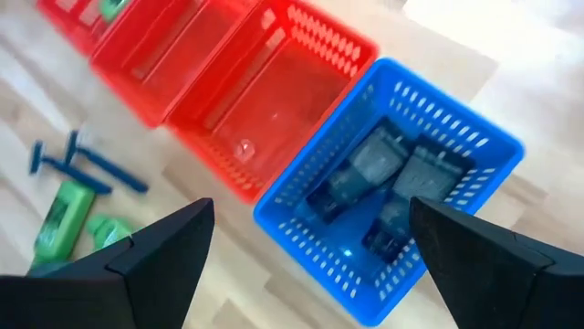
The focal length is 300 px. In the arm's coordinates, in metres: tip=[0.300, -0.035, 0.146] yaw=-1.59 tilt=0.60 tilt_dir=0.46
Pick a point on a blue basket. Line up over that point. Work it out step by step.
Blue basket: at (392, 210)
Where the gripper would land: (357, 214)
Gap right in the picture ≈ 0.029 m
Gap up in the picture ≈ 0.003 m
Picture right, in the arm's axes = (cos(yaw), sin(yaw)) = (cos(-1.59), sin(-1.59)) = (-0.019, -1.000)
Picture up, in the arm's axes = (-sin(yaw), cos(yaw)) = (1.000, -0.019)
Move = gap right × picture right + gap up × picture up = 0.029 × (-0.019, -1.000) + 0.003 × (1.000, -0.019) = (0.002, -0.029) m
Goal = tip + move = (0.300, -0.035) + (0.002, -0.029) = (0.302, -0.064) m
Distance to move = √(0.002² + (-0.029)²) = 0.029 m
Lined up already (within 0.02 m)? 0.029 ≥ 0.02, so no
